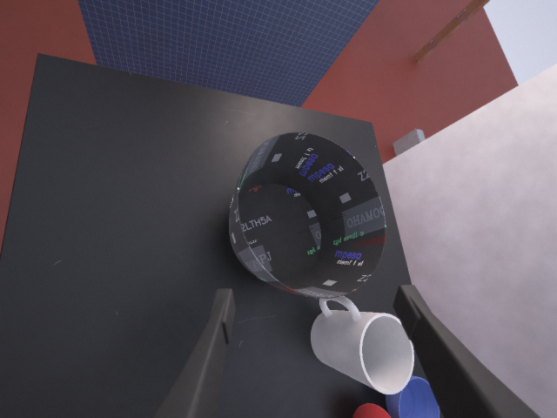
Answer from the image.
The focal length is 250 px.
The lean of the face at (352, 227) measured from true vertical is 9 degrees.
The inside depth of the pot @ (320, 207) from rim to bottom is 0.119m.
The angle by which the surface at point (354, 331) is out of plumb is 1 degree.
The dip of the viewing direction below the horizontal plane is 60 degrees.
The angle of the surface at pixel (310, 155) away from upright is 8 degrees.
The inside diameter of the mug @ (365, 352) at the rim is 0.075m.
